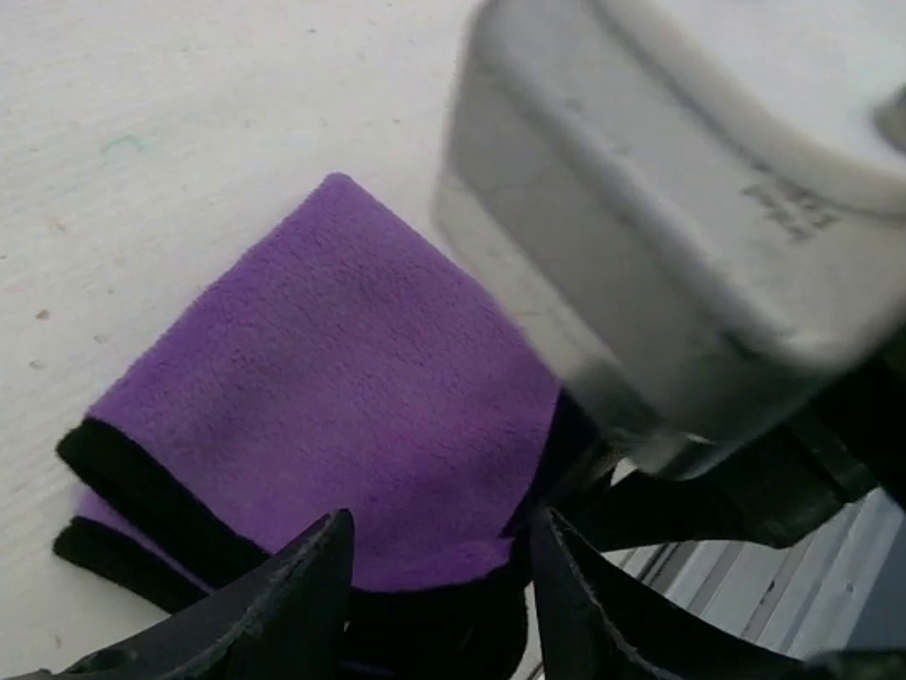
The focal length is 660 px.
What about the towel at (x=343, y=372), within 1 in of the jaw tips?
no
